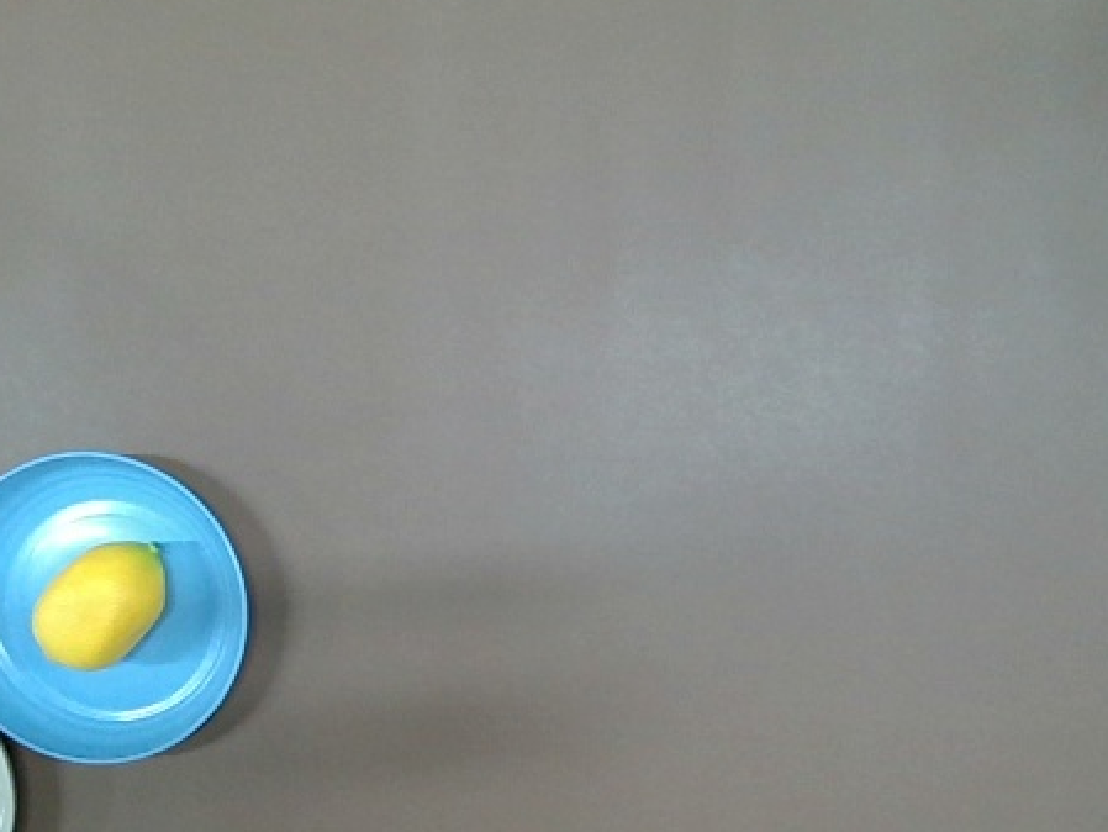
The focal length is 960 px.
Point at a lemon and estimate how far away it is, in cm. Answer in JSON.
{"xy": [97, 611], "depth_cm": 55.6}
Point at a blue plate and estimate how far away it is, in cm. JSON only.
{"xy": [62, 504], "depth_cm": 60.6}
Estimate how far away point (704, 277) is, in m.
0.59
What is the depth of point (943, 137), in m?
0.58
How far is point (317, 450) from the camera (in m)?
0.61
